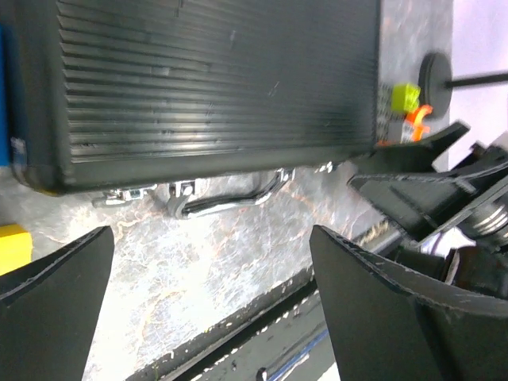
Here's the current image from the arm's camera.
What is the separation between the fingertips and the yellow brick seen at (x=1, y=245) (inches)?
4.1
